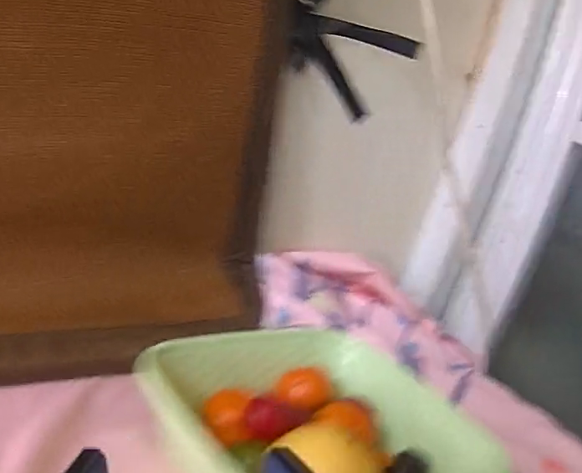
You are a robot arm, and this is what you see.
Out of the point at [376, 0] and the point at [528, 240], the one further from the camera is the point at [528, 240].
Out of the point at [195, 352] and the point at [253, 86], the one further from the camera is the point at [253, 86].
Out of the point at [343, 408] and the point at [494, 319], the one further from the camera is the point at [494, 319].
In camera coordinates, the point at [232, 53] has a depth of four hundred forty-eight millimetres.
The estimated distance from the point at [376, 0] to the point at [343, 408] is three hundred sixty-seven millimetres.
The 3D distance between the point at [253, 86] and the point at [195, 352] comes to two hundred eighteen millimetres.
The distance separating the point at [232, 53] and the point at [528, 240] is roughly three hundred sixty-five millimetres.
